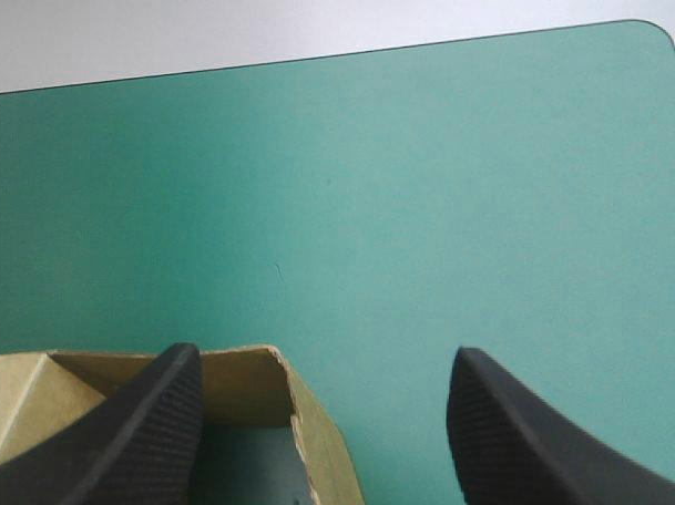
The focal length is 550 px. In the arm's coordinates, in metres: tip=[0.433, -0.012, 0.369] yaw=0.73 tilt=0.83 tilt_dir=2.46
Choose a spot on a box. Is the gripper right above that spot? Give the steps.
Box: pixel (274, 470)
Where the gripper would land: (390, 470)
Error right in the image: about -0.080 m
Error up in the image: about 0.001 m
Image right, in the arm's axes = (cos(yaw), sin(yaw)) = (cos(0.73), sin(0.73)) = (0.745, 0.667)
Image up, in the arm's axes = (-sin(yaw), cos(yaw)) = (-0.667, 0.745)
Move = error right * image right + error up * image up = -0.080 * (0.745, 0.667) + 0.001 * (-0.667, 0.745) = (-0.060, -0.053) m
Target = tip + move = (0.433, -0.012) + (-0.060, -0.053) = (0.373, -0.065) m
Length of the move = sqrt((-0.060)^2 + (-0.053)^2) = 0.080 m
Lined up (within 0.02 m)? 0.080 >= 0.02, so no
